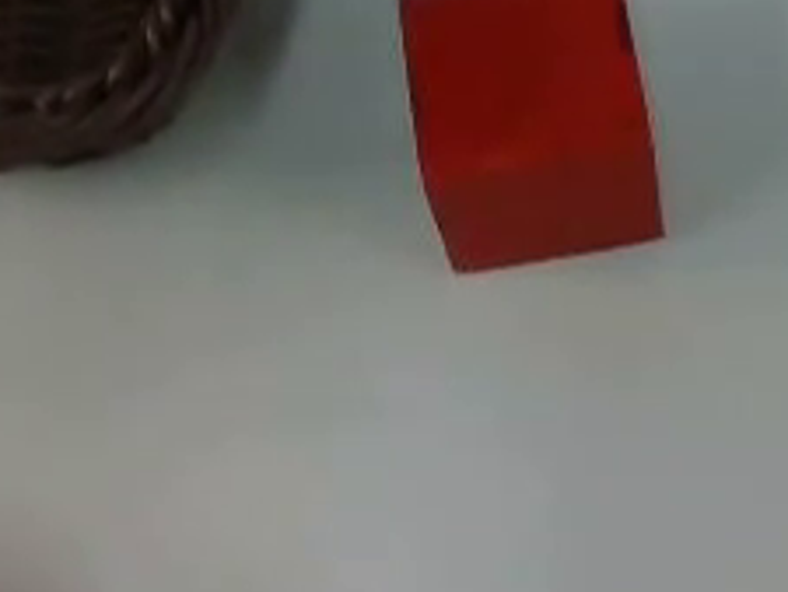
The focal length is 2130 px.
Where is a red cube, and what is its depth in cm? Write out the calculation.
Pixel: (530, 117)
Endpoints: (414, 134), (642, 94)
Span in pixels = sqrt((642 - 414)^2 + (134 - 94)^2) = 231 px
Physical span: about 4.9 cm
Distance from the camera = focal length * physical span / span in pixels = 2130 * 4.9 / 231 = 45.2 cm
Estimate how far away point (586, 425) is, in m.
0.47
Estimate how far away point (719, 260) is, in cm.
48.5
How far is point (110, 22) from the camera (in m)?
0.51
